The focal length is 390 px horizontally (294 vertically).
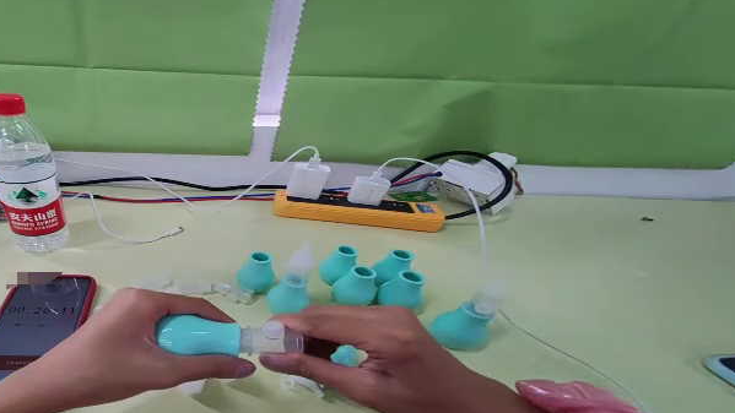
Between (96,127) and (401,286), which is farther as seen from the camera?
(96,127)

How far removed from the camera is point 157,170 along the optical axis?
1.762 ft

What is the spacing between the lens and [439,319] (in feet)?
1.350

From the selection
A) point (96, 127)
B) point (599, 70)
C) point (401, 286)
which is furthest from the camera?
point (599, 70)

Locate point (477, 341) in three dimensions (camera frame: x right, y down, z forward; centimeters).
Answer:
(8.4, 15.1, 39.7)

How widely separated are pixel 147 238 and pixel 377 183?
321mm

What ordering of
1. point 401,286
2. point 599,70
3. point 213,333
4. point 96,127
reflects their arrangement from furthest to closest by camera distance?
point 599,70 > point 96,127 > point 401,286 > point 213,333

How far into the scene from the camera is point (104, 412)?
0.712 feet

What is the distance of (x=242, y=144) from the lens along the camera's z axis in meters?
0.563

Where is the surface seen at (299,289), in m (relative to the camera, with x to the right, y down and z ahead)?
(-0.055, 0.098, 0.356)

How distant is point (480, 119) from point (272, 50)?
313 mm

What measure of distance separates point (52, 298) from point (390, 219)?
1.461 ft

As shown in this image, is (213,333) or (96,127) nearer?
(213,333)

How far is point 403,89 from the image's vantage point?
1.979 ft

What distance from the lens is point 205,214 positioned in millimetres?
510

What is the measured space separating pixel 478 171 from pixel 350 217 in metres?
0.216

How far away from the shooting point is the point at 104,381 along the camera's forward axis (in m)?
0.141

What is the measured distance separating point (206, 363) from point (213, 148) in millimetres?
452

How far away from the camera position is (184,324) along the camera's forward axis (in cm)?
18.2

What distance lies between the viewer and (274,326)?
20.4cm

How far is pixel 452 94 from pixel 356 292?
39.2 centimetres

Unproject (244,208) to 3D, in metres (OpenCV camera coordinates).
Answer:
(-0.161, 0.002, 0.544)
